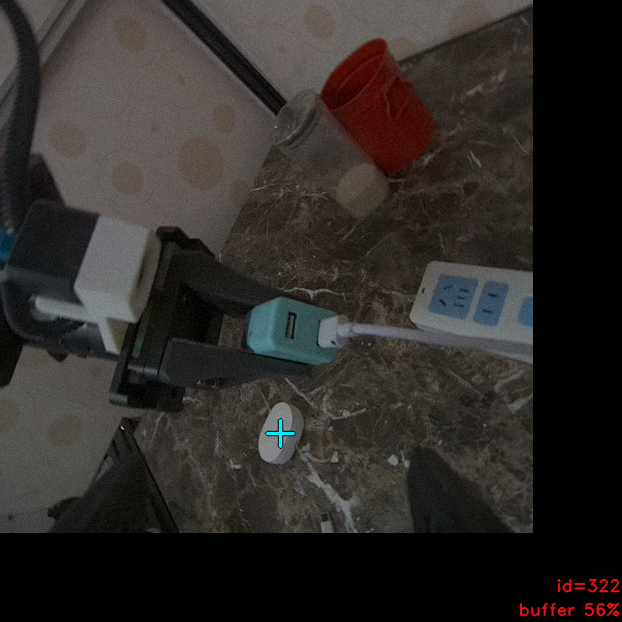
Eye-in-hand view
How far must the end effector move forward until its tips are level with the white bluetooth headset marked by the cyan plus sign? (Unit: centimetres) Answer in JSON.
{"answer_cm": 20.6}
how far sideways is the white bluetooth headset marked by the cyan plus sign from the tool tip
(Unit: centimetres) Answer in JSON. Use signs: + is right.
{"right_cm": 0.1}
